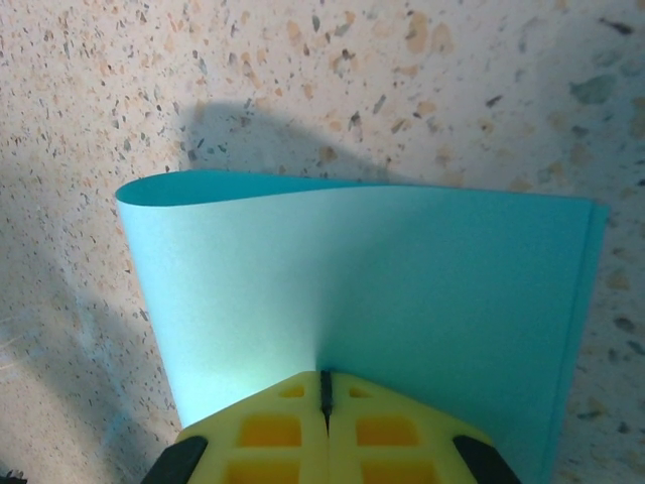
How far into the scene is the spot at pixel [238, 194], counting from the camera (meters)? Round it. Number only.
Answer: 0.08
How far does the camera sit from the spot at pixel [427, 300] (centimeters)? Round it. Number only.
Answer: 7
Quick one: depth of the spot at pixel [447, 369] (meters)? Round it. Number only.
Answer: 0.07
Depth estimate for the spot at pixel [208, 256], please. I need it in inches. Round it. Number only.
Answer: 3
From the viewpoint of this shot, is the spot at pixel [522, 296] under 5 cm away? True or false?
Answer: False
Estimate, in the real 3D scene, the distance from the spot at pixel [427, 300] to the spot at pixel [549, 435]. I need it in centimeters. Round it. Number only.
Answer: 3
